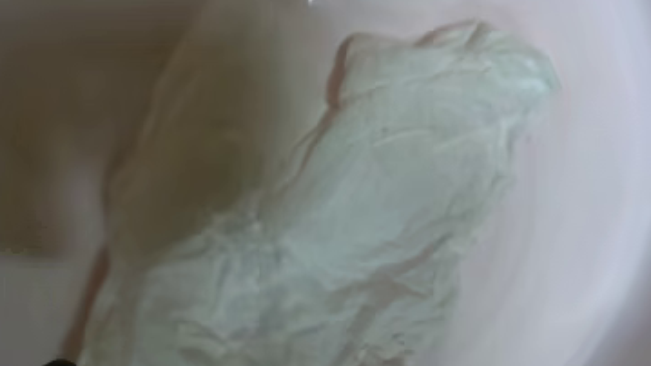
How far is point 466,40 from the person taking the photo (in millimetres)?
113

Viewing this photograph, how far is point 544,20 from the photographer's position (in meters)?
0.111

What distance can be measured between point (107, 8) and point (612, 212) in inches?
4.32

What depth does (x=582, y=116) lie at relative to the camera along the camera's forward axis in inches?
4.72

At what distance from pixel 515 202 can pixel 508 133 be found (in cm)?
1.6

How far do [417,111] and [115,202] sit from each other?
0.201 ft

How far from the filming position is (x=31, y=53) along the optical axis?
9.9 cm

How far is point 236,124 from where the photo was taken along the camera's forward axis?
111 mm

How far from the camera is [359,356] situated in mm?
133

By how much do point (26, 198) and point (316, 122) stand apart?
56mm

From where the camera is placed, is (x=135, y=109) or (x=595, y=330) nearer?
(x=135, y=109)

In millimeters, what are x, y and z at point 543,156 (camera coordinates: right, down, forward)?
(45, -5, 123)

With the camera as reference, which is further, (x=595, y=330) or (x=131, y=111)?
(x=595, y=330)

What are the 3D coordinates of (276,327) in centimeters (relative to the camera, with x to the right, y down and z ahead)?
(-1.1, 3.1, 12.7)

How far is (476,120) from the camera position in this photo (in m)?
0.119

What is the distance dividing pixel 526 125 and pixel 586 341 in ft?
0.184

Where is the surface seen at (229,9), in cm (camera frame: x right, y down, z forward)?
(-1.7, -3.1, 10.4)

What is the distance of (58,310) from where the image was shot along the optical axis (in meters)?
0.116

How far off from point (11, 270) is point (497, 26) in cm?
10.4

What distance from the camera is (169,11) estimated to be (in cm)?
10.2

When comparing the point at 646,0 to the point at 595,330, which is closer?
the point at 646,0
